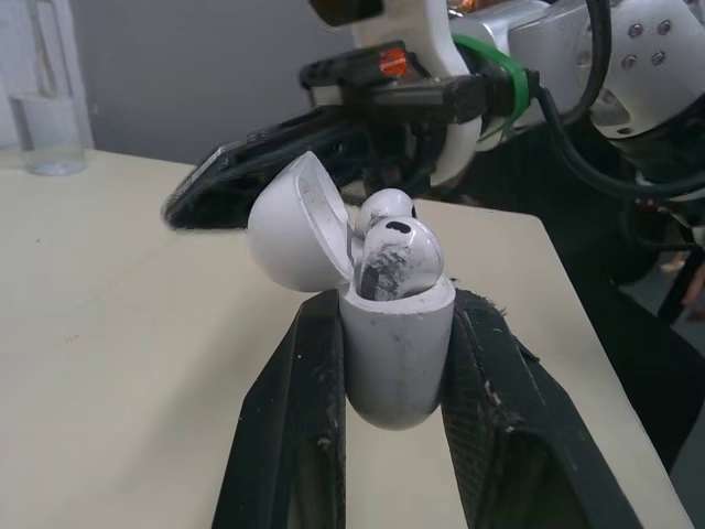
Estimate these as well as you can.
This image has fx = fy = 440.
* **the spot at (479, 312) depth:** 7.4 cm
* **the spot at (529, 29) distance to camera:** 17.9 cm
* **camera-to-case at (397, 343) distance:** 6.9 cm
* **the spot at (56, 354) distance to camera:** 27.4 cm
